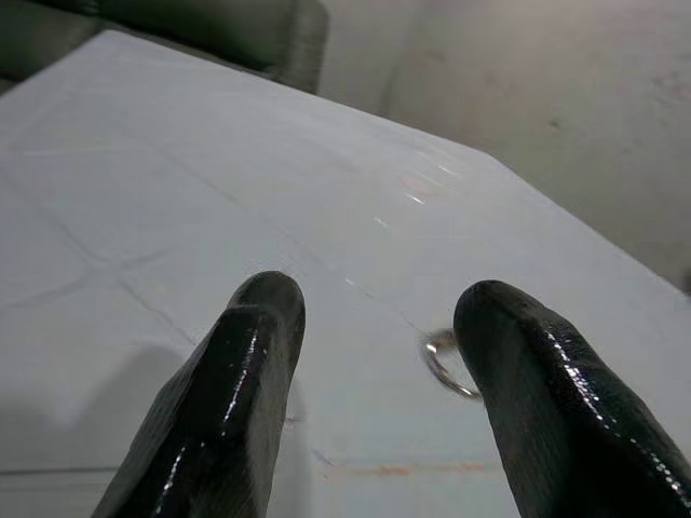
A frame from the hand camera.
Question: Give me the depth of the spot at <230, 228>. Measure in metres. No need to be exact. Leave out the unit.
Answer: 0.26

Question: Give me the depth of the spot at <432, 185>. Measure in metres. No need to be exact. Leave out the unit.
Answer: 0.56

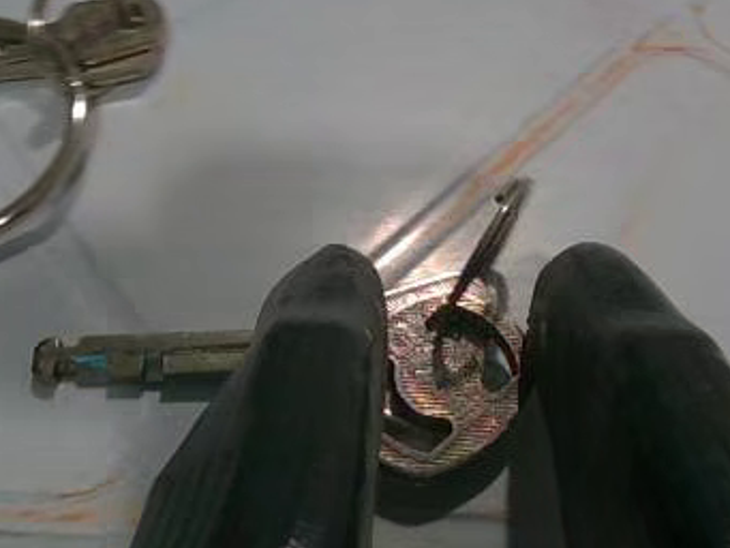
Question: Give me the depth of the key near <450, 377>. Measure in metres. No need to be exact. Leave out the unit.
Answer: 0.11

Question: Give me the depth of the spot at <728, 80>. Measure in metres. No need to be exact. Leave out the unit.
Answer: 0.14

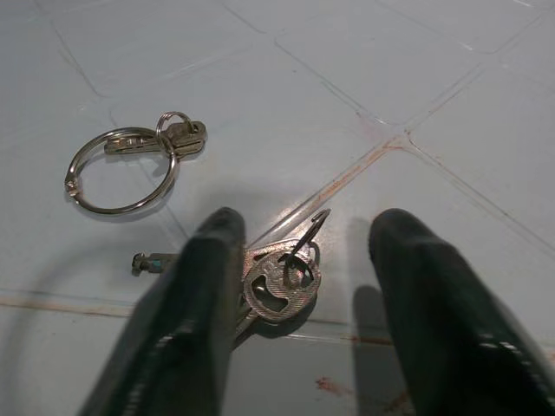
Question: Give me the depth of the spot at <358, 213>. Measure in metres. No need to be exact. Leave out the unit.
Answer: 0.13

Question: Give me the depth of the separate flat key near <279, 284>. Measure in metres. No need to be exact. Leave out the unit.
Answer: 0.10

